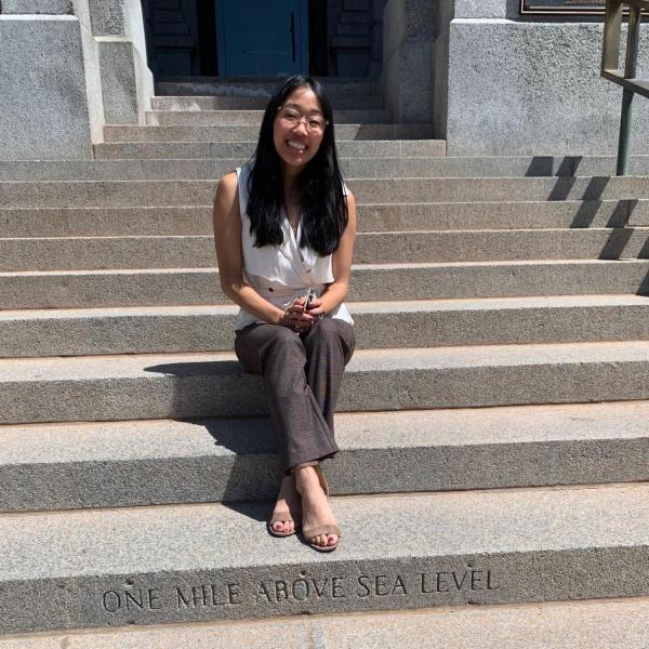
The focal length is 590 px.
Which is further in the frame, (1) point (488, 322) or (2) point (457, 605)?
(1) point (488, 322)

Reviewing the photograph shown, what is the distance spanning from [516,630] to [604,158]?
381 cm

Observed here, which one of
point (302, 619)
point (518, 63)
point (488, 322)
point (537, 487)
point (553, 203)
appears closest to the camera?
point (302, 619)

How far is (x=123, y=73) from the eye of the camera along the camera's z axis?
507 cm

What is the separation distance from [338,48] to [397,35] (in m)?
3.21

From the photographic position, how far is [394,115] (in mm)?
5566

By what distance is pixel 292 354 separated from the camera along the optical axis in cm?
218

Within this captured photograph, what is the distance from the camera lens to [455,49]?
4.74 m

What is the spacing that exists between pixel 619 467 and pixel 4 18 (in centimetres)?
495

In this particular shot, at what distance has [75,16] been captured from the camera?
4.43 metres

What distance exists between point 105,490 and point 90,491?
0.19 feet

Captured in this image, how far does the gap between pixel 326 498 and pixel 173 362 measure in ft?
3.47

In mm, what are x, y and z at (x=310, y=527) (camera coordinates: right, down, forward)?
(-47, 712, 2068)

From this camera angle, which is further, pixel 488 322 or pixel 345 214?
pixel 488 322

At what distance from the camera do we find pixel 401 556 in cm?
200

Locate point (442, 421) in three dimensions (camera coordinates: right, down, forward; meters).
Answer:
(0.52, 0.42, 2.57)

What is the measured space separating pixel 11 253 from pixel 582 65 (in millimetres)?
4535

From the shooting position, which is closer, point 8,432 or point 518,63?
point 8,432

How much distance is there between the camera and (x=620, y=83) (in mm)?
4070

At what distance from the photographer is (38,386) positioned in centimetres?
253

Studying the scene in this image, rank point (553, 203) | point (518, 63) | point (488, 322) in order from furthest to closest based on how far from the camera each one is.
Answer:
point (518, 63)
point (553, 203)
point (488, 322)

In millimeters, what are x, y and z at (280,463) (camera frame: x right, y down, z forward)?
(-160, 509, 2158)

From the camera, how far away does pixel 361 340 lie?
9.73 ft
